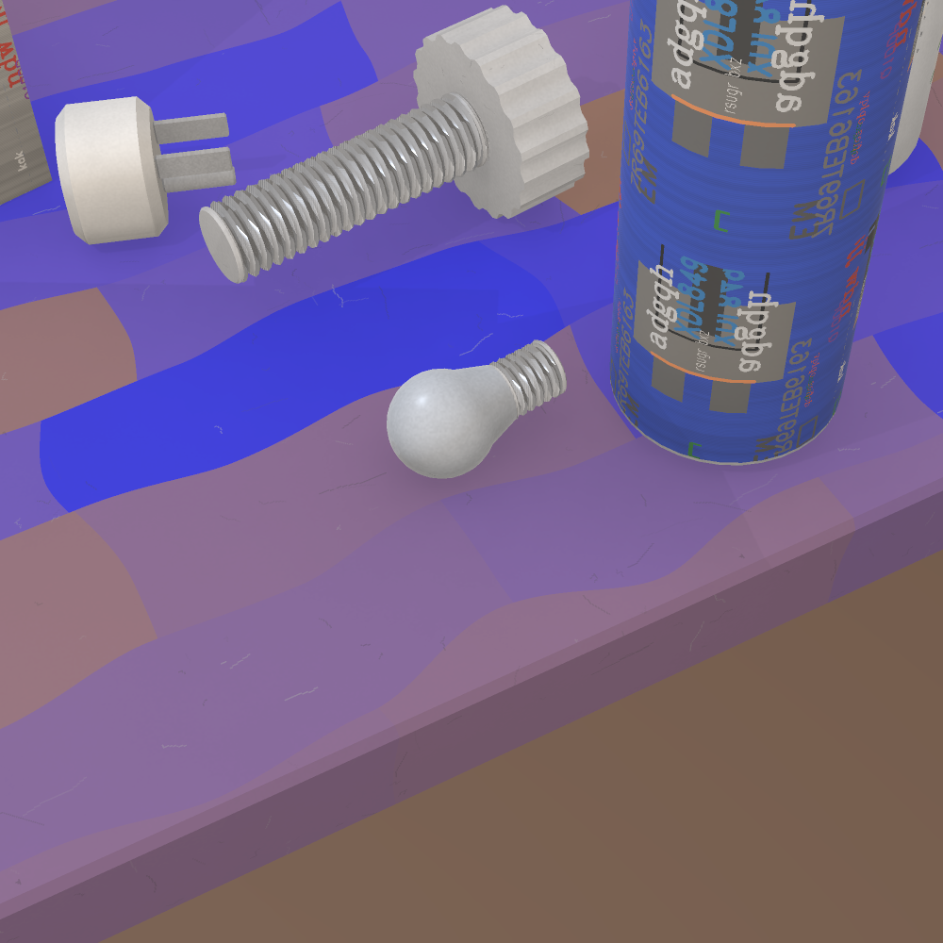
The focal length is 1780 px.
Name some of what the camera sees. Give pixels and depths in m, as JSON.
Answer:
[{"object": "charger", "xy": [131, 166], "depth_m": 0.422}, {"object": "bolt", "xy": [460, 129], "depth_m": 0.425}]

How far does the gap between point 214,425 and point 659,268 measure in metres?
0.114

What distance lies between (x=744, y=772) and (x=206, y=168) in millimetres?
704

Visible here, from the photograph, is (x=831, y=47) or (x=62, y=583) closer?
(x=831, y=47)

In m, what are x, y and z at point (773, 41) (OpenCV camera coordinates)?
(0.051, -0.073, 0.302)

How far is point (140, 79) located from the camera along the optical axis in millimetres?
486

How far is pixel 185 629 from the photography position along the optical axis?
374 millimetres

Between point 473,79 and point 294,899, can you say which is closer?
point 473,79

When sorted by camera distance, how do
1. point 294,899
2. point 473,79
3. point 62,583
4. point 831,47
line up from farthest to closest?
1. point 294,899
2. point 473,79
3. point 62,583
4. point 831,47

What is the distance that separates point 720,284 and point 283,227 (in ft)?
0.365

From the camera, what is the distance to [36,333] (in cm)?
42.8

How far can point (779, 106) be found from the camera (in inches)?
12.32

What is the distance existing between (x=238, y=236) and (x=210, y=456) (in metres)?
0.051

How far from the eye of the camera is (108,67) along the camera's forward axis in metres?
0.489

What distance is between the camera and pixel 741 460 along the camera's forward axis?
0.391 meters

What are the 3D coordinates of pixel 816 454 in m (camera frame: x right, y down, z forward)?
(0.077, -0.004, 0.399)

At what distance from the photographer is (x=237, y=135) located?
47.1cm

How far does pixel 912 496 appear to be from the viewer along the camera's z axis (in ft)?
1.286
